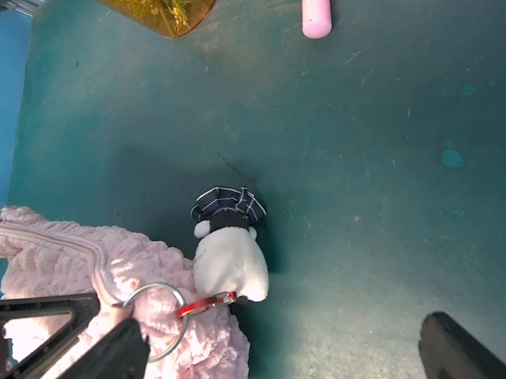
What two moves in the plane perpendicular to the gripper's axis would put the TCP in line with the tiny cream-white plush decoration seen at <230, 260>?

Left: 1 inch, down: 3 inches

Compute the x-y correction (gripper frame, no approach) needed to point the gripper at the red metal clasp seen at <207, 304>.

Left: 2 inches; down: 3 inches

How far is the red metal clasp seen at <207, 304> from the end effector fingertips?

About 5 inches

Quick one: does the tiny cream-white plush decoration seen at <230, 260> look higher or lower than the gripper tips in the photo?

Higher

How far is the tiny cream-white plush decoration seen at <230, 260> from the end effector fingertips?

About 5 inches

